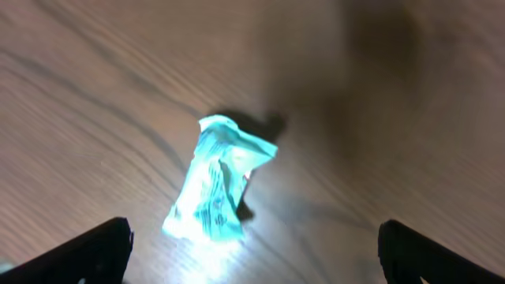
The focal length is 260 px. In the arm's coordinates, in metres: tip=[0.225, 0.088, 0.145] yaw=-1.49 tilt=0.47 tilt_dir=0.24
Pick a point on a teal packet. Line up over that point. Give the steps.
Teal packet: at (232, 152)
Going straight down, the gripper lands at: (266, 178)
Gap right in the picture ≈ -0.027 m
Gap up in the picture ≈ 0.027 m
Picture right, in the arm's axes = (cos(yaw), sin(yaw)) = (cos(-1.49), sin(-1.49)) = (0.081, -0.997)
Picture up, in the arm's axes = (-sin(yaw), cos(yaw)) = (0.997, 0.081)
Move = gap right × picture right + gap up × picture up = -0.027 × (0.081, -0.997) + 0.027 × (0.997, 0.081) = (0.025, 0.029) m
New position = tip + move = (0.225, 0.088) + (0.025, 0.029) = (0.250, 0.117) m
Length of the move = √(0.025² + 0.029²) = 0.038 m
Lined up already (within 0.02 m)? 0.038 ≥ 0.02, so no
